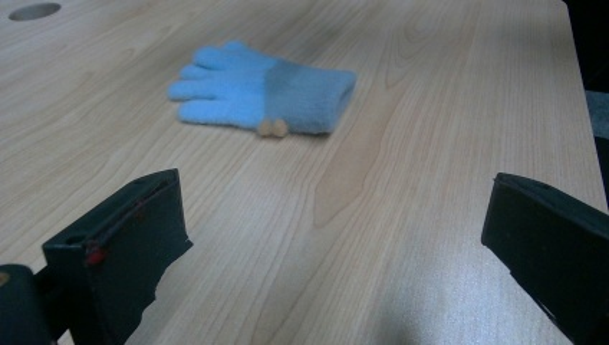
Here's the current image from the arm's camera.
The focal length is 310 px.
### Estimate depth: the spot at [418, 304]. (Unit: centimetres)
12.5 cm

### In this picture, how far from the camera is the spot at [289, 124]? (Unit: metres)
0.188 m

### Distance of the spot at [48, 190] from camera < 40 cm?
yep

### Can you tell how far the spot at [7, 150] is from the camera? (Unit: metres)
0.190 m

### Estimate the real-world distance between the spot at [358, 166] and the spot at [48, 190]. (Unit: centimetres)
17.0 cm

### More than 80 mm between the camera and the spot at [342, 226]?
yep

